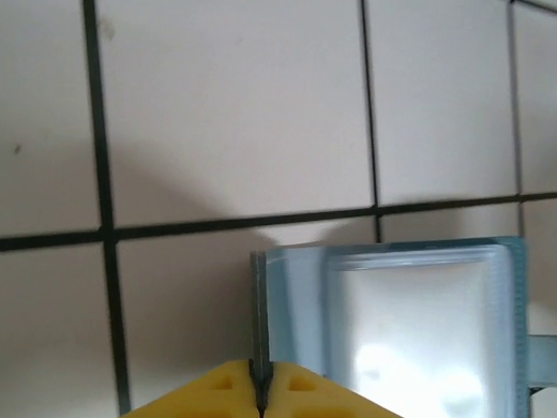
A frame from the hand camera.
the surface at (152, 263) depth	118 mm
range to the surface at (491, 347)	152 mm
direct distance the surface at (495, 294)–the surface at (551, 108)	140 mm
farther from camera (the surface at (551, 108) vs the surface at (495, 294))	the surface at (551, 108)
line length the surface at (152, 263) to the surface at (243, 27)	80 mm
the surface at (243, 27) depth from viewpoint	138 mm
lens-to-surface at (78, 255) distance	108 mm
